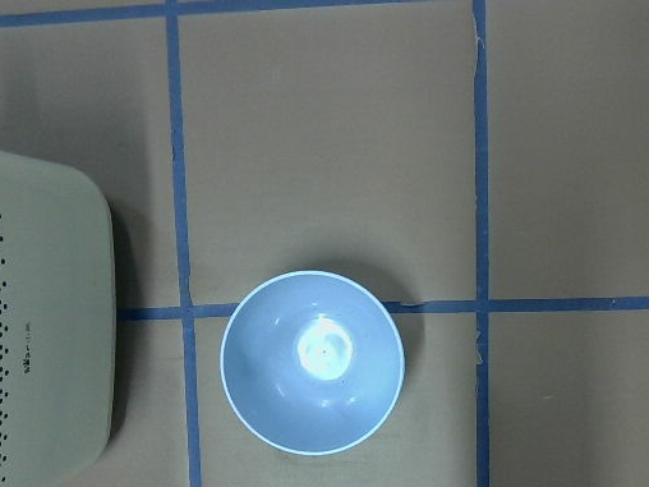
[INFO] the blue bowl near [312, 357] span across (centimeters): 13.4
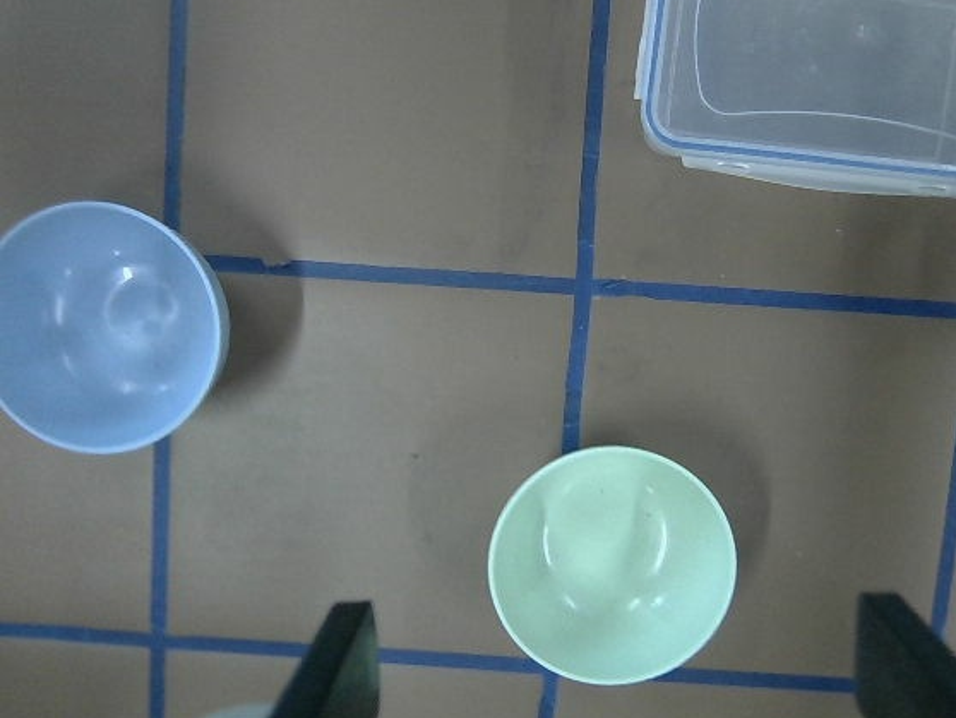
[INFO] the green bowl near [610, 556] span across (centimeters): 13.4
